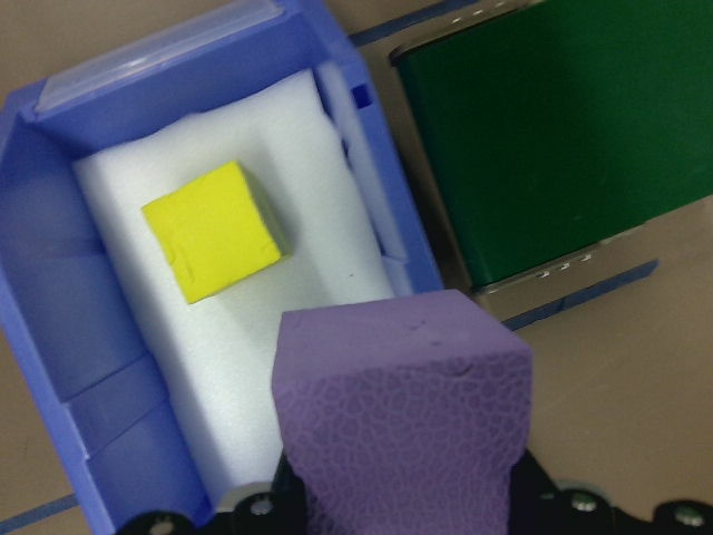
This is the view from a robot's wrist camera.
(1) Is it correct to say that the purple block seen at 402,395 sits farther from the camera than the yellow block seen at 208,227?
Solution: no
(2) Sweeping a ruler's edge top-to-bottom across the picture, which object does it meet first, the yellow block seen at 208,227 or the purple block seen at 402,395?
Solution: the yellow block
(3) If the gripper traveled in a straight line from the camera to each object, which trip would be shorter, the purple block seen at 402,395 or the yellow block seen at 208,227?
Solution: the purple block
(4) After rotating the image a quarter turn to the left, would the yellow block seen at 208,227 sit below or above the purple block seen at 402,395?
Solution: below
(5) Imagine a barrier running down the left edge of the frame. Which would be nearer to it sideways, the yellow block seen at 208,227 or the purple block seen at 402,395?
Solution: the yellow block
